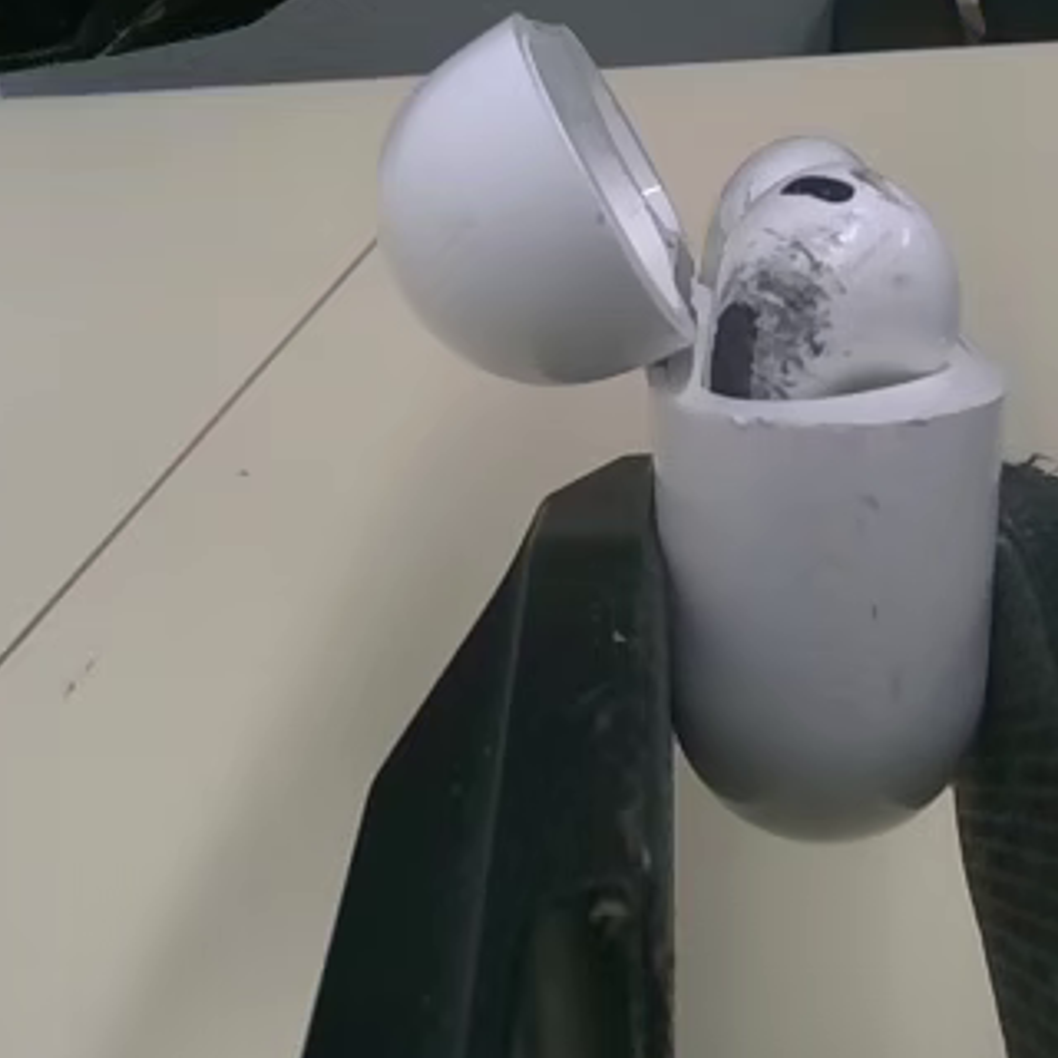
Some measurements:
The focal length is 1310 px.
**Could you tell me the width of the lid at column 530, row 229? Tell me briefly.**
I'd estimate 17 mm.

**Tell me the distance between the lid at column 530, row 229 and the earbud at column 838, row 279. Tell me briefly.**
approx 17 mm

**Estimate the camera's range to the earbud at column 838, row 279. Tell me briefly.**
I'd say 74 mm.

